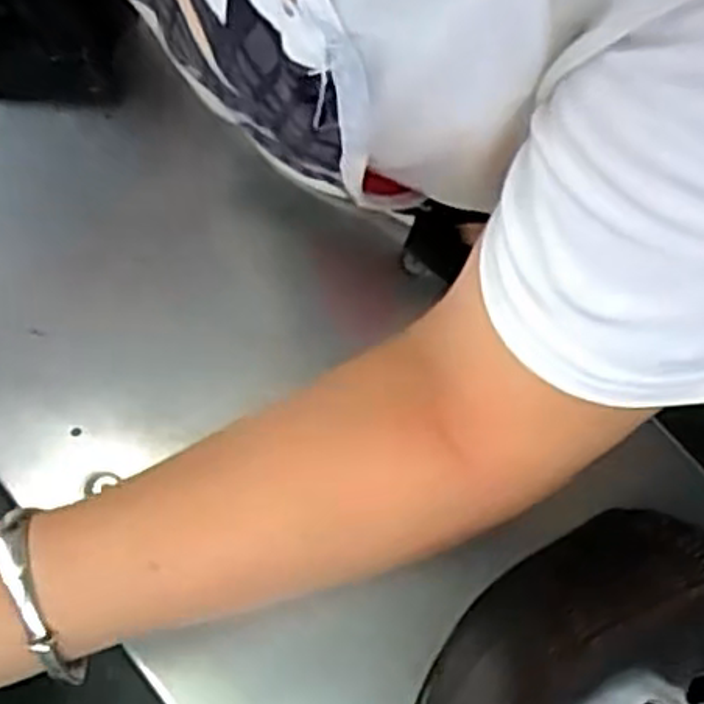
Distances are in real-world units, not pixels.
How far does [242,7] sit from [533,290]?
10.2 centimetres

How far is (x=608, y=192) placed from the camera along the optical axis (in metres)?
0.208

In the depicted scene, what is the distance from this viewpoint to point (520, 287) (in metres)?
0.248

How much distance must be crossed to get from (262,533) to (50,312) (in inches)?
8.58

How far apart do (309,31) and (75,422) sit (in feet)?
0.834

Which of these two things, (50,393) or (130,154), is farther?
(130,154)

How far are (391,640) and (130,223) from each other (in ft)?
0.797

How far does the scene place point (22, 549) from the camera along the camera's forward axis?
11.33 inches

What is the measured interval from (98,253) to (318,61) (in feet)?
0.893

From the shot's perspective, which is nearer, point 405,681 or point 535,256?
point 535,256

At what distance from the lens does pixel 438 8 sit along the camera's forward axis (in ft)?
0.705

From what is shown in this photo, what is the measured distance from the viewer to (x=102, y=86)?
48.2 cm

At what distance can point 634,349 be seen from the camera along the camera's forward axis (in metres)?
0.231

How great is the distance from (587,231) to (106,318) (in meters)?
0.298

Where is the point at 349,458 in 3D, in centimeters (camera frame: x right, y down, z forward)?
(-0.1, 3.2, 29.1)

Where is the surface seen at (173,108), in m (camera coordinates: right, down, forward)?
(-0.092, -0.126, 0.516)

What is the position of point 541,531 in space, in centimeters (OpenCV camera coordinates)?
(7.9, 7.5, 39.5)

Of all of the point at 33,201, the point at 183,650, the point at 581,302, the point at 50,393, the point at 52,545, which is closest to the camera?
the point at 581,302

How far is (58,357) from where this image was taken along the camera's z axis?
447 mm

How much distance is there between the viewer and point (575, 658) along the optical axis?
26.9cm

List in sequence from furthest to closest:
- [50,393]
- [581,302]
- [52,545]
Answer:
1. [50,393]
2. [52,545]
3. [581,302]

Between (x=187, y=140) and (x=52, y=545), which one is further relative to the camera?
(x=187, y=140)

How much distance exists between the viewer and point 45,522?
293 mm
